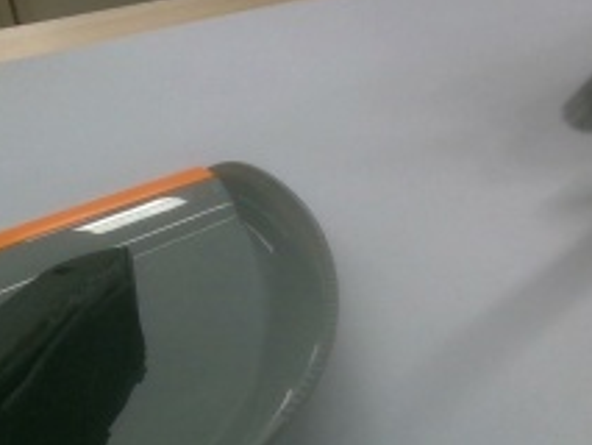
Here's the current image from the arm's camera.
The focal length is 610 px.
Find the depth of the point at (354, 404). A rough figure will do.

Estimated at 182 mm.

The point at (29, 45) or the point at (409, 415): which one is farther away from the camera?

The point at (29, 45) is deeper.

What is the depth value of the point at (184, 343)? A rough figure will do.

199 mm or so.

